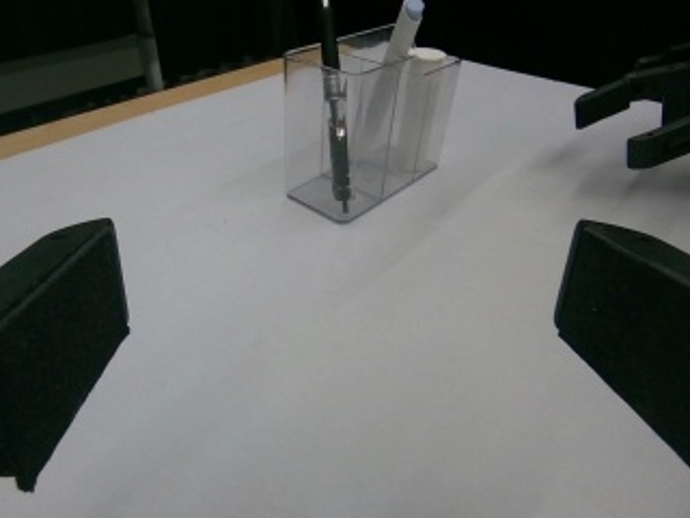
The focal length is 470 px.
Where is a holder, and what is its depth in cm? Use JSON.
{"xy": [399, 91], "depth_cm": 29.4}
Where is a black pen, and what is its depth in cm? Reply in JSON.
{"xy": [335, 89], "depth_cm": 27.1}
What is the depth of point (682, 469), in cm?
18.9
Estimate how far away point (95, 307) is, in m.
0.08
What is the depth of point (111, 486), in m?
0.18
